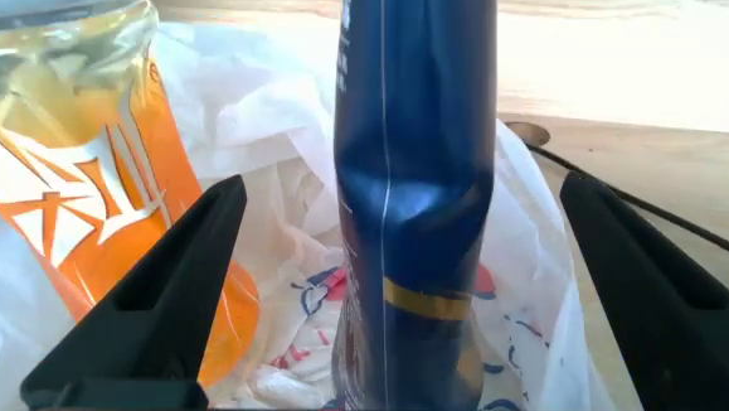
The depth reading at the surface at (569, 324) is six inches.
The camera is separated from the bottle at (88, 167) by four inches.
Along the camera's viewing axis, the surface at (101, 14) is four inches out.
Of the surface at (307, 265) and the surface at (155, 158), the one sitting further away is the surface at (307, 265).
